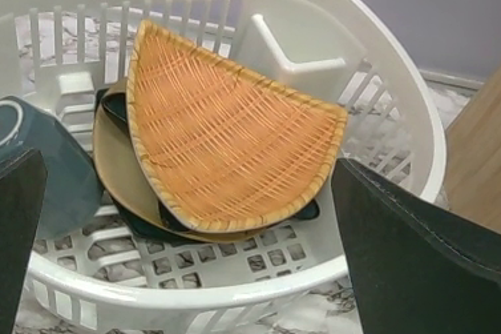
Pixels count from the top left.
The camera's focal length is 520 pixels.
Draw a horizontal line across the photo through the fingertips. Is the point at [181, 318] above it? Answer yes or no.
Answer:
No.
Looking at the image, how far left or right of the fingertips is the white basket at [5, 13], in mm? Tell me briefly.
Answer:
Probably 175 mm to the left.
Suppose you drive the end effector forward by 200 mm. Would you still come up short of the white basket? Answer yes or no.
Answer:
yes
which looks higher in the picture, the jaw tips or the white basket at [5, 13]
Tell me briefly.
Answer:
The white basket at [5, 13] is higher in the picture.
